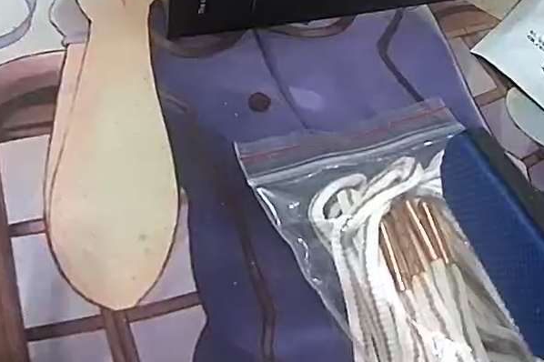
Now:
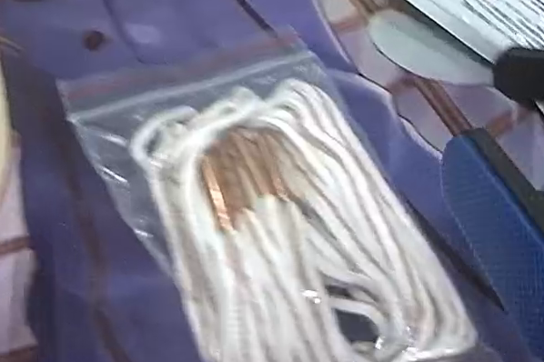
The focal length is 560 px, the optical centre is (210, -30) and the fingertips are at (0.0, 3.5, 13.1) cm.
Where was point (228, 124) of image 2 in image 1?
[400, 192]
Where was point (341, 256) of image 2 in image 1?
[493, 314]
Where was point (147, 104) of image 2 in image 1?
[318, 169]
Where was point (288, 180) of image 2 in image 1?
[451, 246]
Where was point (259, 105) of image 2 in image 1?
[424, 175]
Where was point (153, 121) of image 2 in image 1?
[329, 187]
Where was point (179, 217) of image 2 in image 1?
[358, 279]
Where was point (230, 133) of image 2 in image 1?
[403, 200]
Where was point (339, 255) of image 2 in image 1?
[491, 312]
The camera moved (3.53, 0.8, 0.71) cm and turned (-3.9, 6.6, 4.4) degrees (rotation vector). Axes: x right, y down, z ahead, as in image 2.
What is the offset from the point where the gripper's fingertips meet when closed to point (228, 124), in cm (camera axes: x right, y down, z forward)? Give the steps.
In image 1: (400, 192)
Lens distortion: too large to triangulate
Estimated depth ≈ 14.2 cm
Right of the camera = (x - centre x) × depth / focal length = (228 - 210) × 14.2 / 560 = 0.5 cm
Down from the camera = (y - centre y) × depth / focal length = (124 - (-30)) × 14.2 / 560 = 3.9 cm
Offset = (right, down, depth) - fingertips = (0.5, 3.9, 14.2) - (0.0, 3.5, 13.1) = (0.5, 0.4, 1.1) cm
Between the fingers? maybe
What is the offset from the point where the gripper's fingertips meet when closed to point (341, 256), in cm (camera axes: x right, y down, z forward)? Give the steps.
In image 1: (493, 314)
Lens distortion: too large to triangulate
Estimated depth ≈ 11.3 cm
Right of the camera ≈ 3.0 cm
Down from the camera ≈ 6.5 cm
Offset = (right, down, depth) - fingertips = (3.0, 6.5, 11.3) - (0.0, 3.5, 13.1) = (3.0, 3.0, -1.8) cm
Between the fingers? no
